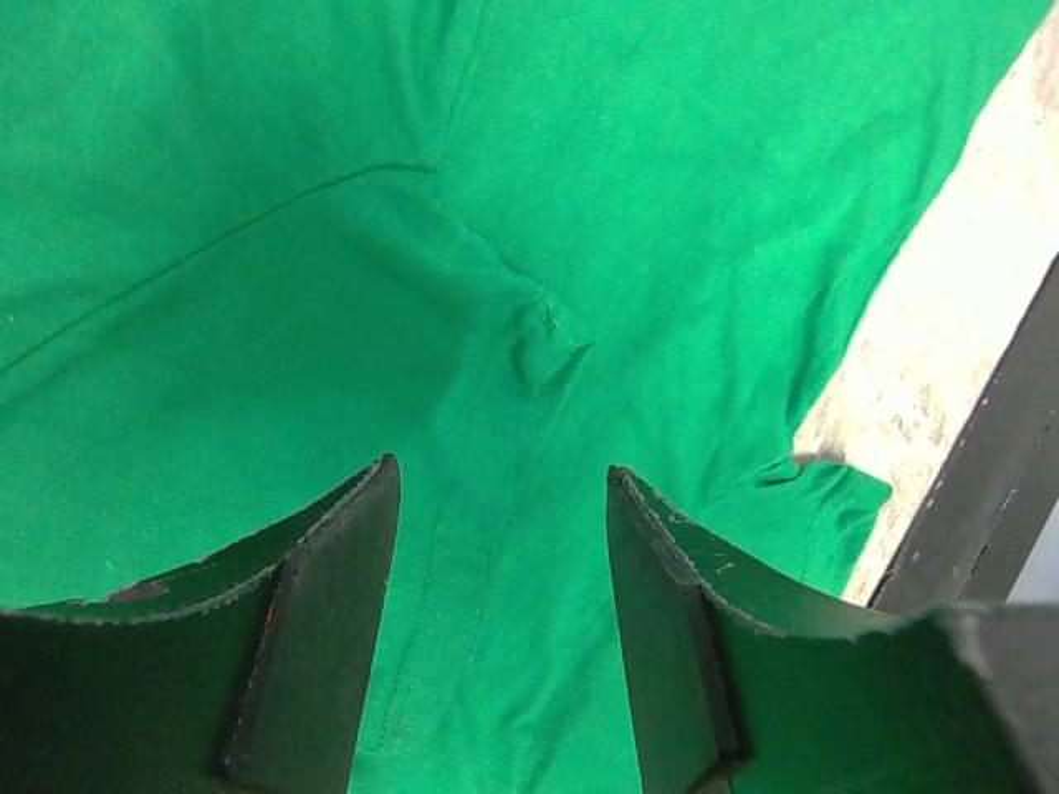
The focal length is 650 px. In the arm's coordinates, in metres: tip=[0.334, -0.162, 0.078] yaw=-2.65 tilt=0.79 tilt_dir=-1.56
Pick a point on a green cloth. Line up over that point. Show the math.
Green cloth: at (520, 247)
Spot straight below the gripper: (420, 417)
Error right in the image ~ 0.035 m
Error up in the image ~ 0.054 m
Image right, in the arm's axes = (cos(yaw), sin(yaw)) = (cos(-2.65), sin(-2.65)) = (-0.882, -0.472)
Image up, in the arm's axes = (-sin(yaw), cos(yaw)) = (0.472, -0.882)
Move = error right * image right + error up * image up = 0.035 * (-0.882, -0.472) + 0.054 * (0.472, -0.882) = (-0.005, -0.064) m
New position = tip + move = (0.334, -0.162) + (-0.005, -0.064) = (0.329, -0.226) m
Distance to move = sqrt((-0.005)**2 + (-0.064)**2) = 0.064 m
Lined up to begin with (within 0.02 m)? 0.064 >= 0.02, so no
